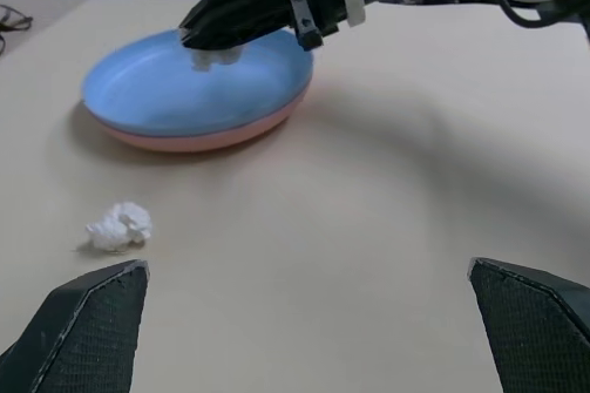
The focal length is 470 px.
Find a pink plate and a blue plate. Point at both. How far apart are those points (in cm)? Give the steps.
Pink plate: pixel (189, 144), depth ≈ 32.8 cm
Blue plate: pixel (144, 89), depth ≈ 41.3 cm
Gap across the image ≈ 8.6 cm
Depth gap = 41.3 - 32.8 = 8.5 cm
Straight-line distance = √(gap across the image² + depth gap²) = √(8.6² + 8.5²) = 12.1 cm
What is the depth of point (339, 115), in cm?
37.1
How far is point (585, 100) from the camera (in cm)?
37.0
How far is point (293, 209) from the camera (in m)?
0.295
